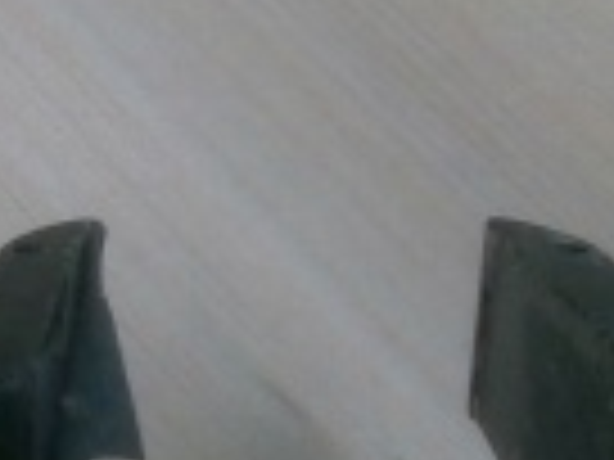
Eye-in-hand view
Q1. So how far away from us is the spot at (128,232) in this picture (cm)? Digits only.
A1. 15.0

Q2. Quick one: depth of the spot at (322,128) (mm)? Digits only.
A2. 162

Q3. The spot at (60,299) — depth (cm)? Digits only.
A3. 8.6

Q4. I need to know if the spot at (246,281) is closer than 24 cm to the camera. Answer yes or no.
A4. Yes

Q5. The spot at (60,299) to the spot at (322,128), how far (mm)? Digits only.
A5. 83

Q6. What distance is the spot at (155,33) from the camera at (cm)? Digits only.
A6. 16.2

